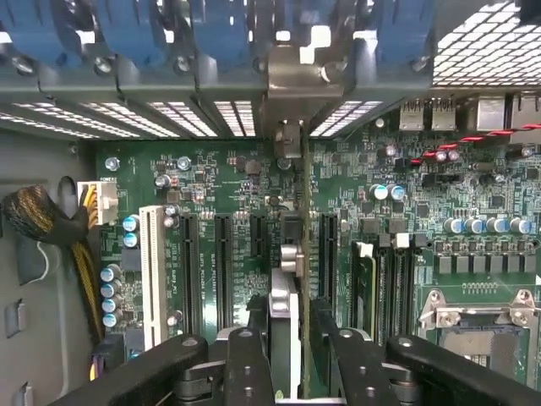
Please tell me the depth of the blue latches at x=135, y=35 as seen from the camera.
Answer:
0.073 meters
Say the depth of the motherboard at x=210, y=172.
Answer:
0.197 meters
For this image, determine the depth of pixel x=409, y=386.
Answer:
0.091 meters
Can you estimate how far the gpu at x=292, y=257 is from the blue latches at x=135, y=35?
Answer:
0.110 meters
